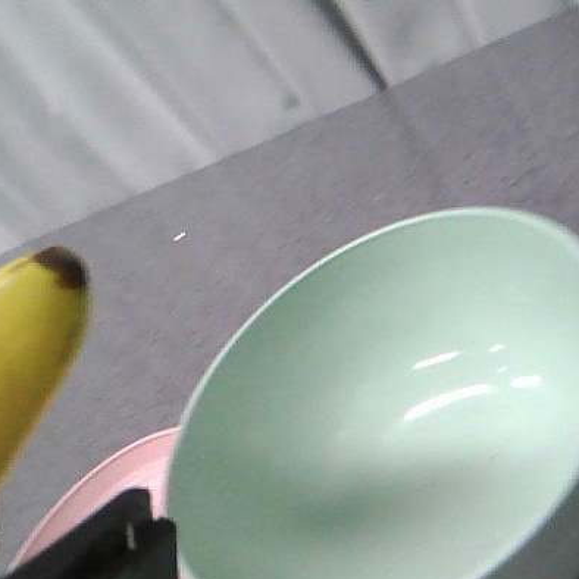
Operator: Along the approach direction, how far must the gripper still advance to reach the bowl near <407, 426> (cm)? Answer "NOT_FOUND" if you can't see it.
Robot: 23.0
